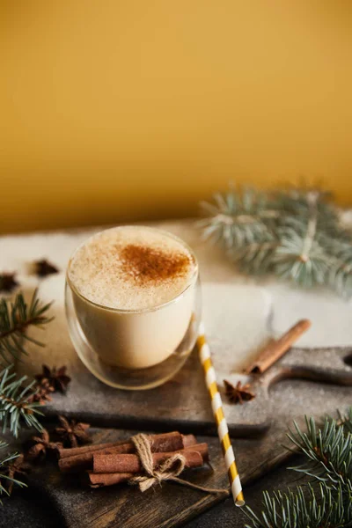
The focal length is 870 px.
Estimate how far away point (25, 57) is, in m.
0.65
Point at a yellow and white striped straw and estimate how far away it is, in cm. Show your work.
Pixel: (220, 416)
Edges: (201, 323), (239, 504)
Span in the image = sqrt((239 - 201)^2 + (504 - 323)^2) = 185 px
True span: about 11.6 cm
Distance = focal length * true span / span in the image = 870 * 11.6 / 185 = 54.6 cm
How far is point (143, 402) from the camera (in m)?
0.56
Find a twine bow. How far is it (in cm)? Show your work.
Pixel: (162, 469)
Edges: (131, 439), (228, 494)
Span in the image = sqrt((228 - 131)^2 + (494 - 439)^2) = 112 px
True span: about 6.7 cm
Distance = focal length * true span / span in the image = 870 * 6.7 / 112 = 52.0 cm
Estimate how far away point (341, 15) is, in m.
0.66
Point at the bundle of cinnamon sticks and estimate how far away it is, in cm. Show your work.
Pixel: (128, 459)
Edges: (59, 466), (207, 447)
Span in the image = sqrt((207 - 59)^2 + (466 - 447)^2) = 149 px
True span: about 9.1 cm
Distance = focal length * true span / span in the image = 870 * 9.1 / 149 = 53.1 cm
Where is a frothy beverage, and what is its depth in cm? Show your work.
Pixel: (133, 293)
Edges: (128, 226), (138, 367)
Span in the image = sqrt((138 - 128)^2 + (367 - 226)^2) = 141 px
True span: about 8.9 cm
Distance = focal length * true span / span in the image = 870 * 8.9 / 141 = 54.9 cm
